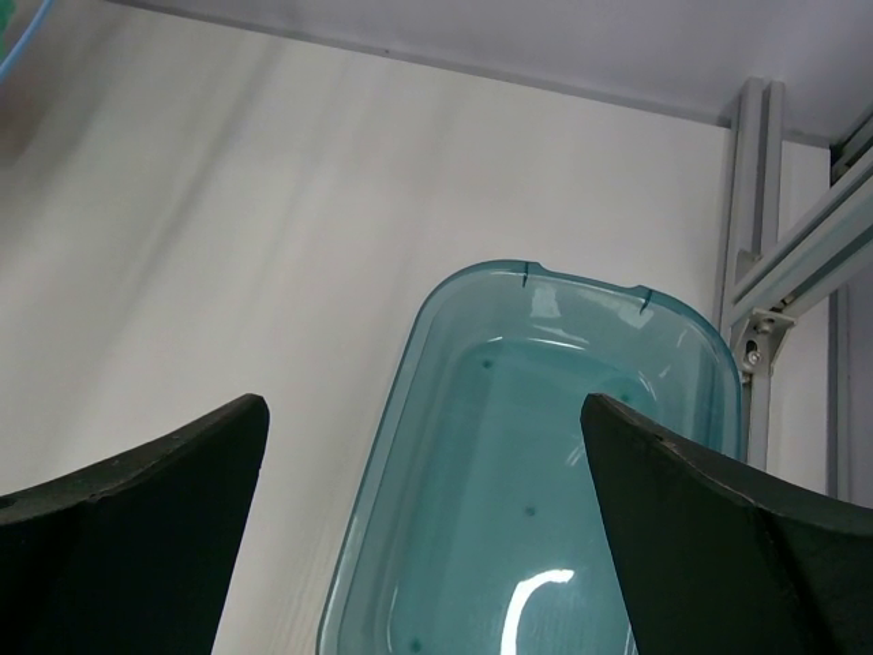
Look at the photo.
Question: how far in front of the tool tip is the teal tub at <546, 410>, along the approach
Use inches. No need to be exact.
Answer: The teal tub at <546, 410> is 7 in ahead.

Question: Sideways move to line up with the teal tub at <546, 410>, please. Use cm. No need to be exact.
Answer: Just about 10 cm right.

